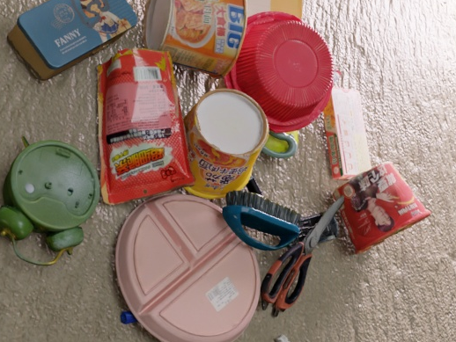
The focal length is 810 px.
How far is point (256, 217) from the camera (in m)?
1.144
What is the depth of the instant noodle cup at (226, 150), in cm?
114.5
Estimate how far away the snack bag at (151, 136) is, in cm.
110.7
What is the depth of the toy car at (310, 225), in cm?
126.4
